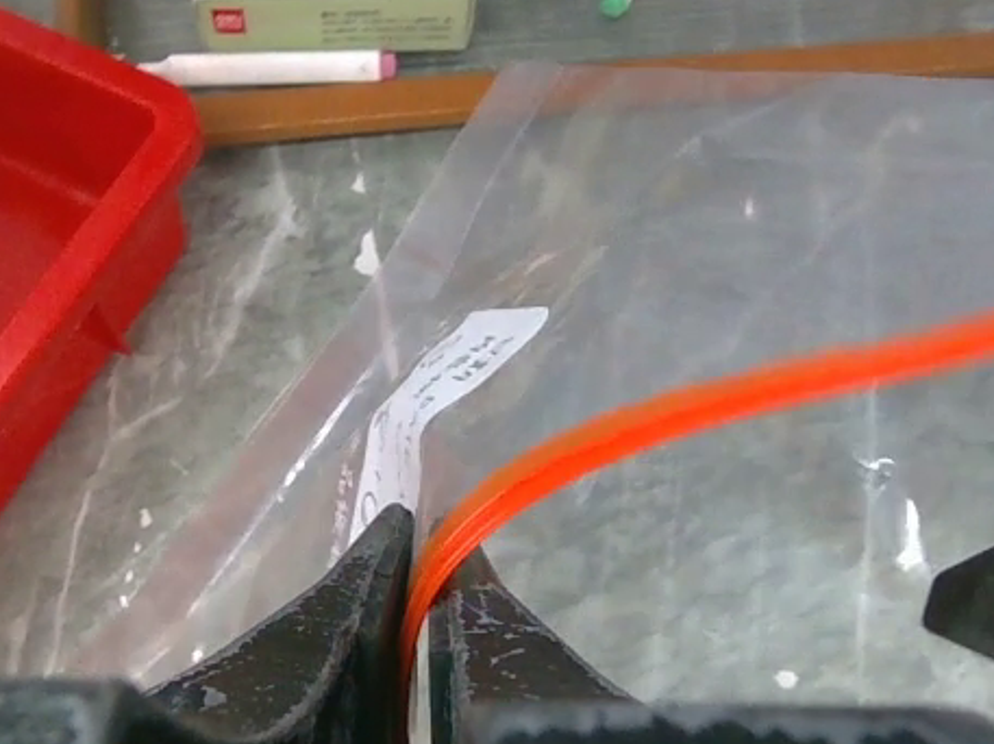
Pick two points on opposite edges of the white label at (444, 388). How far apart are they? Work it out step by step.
True size ≈ 10.6 cm
Edges: (351, 522), (501, 309)
Size in the image = √((501 − 351)² + (522 − 309)²) = 261 px
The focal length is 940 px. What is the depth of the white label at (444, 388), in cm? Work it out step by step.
Distance from the camera = focal length × true size / size in the image = 940 × 10.6 / 261 = 38.2 cm
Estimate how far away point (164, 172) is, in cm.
30.4
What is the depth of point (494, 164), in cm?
40.3
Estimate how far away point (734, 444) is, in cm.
36.7
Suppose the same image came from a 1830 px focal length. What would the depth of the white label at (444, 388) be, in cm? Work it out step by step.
Distance from the camera = focal length × true size / size in the image = 1830 × 10.6 / 261 = 74.3 cm
